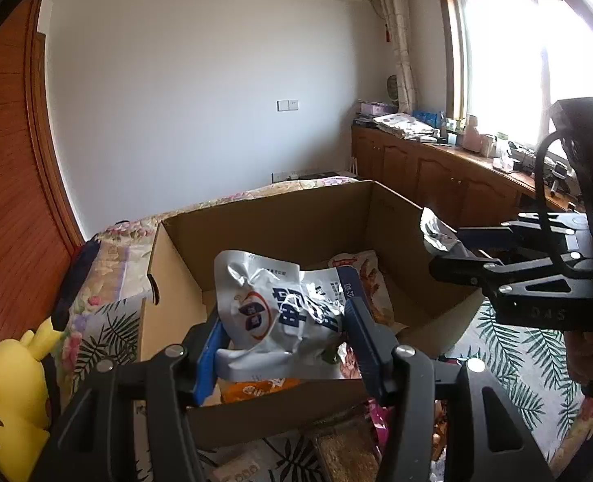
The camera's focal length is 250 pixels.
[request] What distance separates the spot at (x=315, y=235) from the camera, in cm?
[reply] 36.4cm or so.
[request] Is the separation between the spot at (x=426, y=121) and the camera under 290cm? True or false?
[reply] True
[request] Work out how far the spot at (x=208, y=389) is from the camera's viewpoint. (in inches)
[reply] It's 2.9in away.
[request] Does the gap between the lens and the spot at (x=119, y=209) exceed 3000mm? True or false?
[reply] False
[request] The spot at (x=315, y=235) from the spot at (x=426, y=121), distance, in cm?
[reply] My estimate is 174.0cm.
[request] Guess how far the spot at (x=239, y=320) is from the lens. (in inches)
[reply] Looks like 3.8in.
